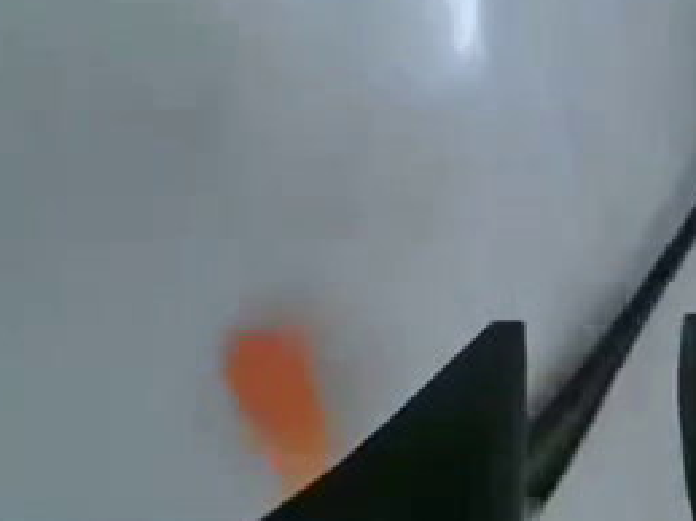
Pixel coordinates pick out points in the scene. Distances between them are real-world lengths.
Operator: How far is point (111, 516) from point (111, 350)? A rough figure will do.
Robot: 0.04m
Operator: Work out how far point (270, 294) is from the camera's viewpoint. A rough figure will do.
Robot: 0.21m
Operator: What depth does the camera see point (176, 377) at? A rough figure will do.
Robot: 0.21m
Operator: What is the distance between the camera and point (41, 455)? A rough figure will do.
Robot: 0.21m
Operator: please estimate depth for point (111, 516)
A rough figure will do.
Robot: 0.22m
